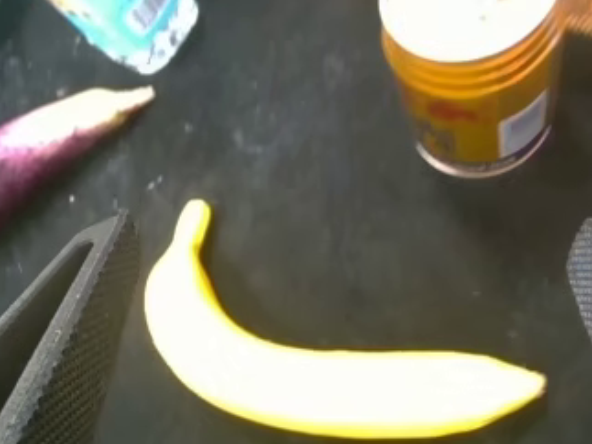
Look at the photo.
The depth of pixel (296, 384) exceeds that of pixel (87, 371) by 141 mm.
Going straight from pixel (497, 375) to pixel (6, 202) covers 276 mm.
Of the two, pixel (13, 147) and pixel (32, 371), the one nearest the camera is pixel (32, 371).
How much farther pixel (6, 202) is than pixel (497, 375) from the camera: 118 mm.
